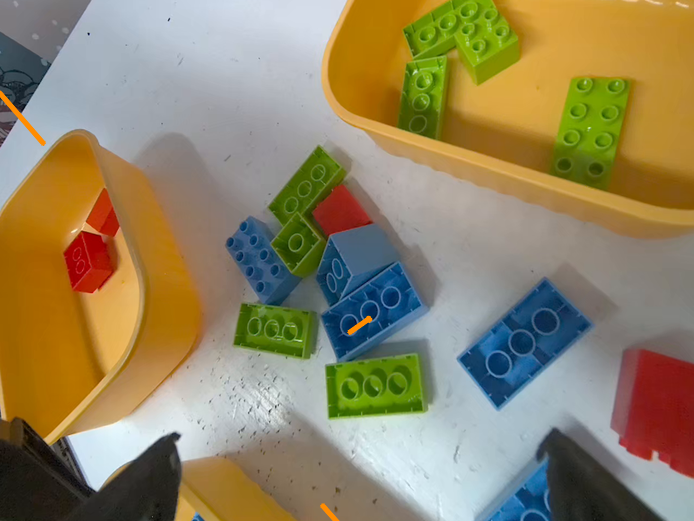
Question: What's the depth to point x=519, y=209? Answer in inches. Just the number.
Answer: 8.9

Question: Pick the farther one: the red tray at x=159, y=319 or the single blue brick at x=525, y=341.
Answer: red tray

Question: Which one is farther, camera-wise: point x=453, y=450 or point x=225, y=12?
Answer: point x=225, y=12

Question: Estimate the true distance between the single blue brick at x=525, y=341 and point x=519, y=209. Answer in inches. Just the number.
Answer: 3.1

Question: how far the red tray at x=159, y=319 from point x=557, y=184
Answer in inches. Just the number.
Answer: 10.3

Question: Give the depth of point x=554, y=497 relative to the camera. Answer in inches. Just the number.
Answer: 3.5

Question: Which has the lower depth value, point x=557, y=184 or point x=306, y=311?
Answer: point x=557, y=184

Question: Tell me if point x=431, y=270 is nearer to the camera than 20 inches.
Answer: yes

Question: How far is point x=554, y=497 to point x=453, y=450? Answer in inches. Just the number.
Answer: 5.4

